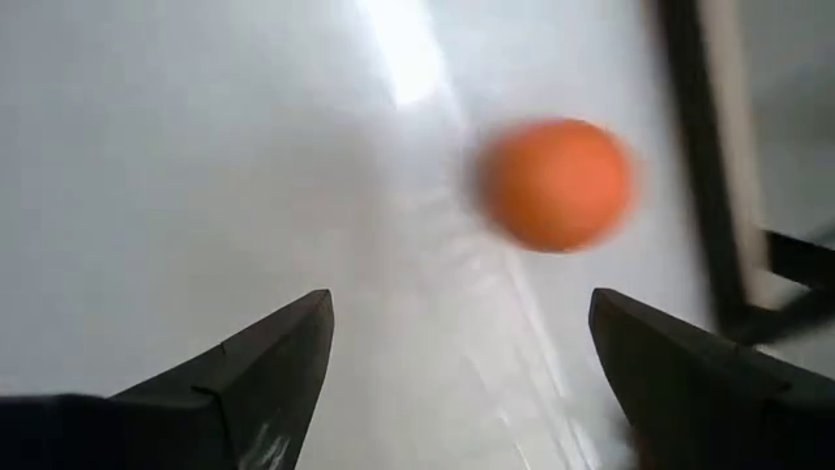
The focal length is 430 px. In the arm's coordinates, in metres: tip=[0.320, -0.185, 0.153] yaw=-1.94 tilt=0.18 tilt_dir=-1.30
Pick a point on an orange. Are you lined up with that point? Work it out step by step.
Orange: pixel (555, 175)
Spot straight below the gripper: (402, 204)
Error right in the image ≈ 0.072 m
Error up in the image ≈ 0.022 m
Image right, in the arm's axes = (cos(yaw), sin(yaw)) = (cos(-1.94), sin(-1.94)) = (-0.361, -0.933)
Image up, in the arm's axes = (-sin(yaw), cos(yaw)) = (0.933, -0.361)
Move = error right · image right + error up · image up = 0.072 · (-0.361, -0.933) + 0.022 · (0.933, -0.361) = (-0.005, -0.075) m
New position = tip + move = (0.320, -0.185) + (-0.005, -0.075) = (0.315, -0.260) m
Length of the move = √((-0.005)² + (-0.075)²) = 0.075 m
Lined up (within 0.02 m)? 0.075 ≥ 0.02, so no
